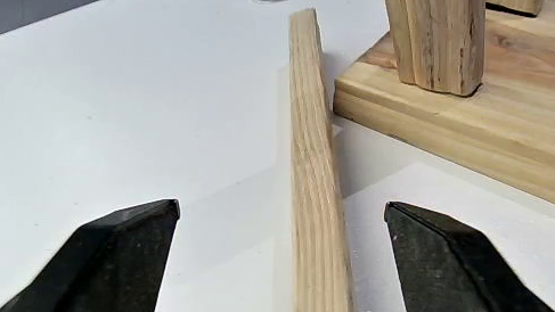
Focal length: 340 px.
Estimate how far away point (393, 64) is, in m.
0.20
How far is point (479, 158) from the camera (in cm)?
17.0
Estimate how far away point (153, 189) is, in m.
0.20
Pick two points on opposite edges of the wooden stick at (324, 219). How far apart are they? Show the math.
Physical span ≈ 1.8 cm
Edge pixels: (294, 221), (342, 218)
Span in the image = √((342 - 294)² + (221 - 218)²) = 48 px
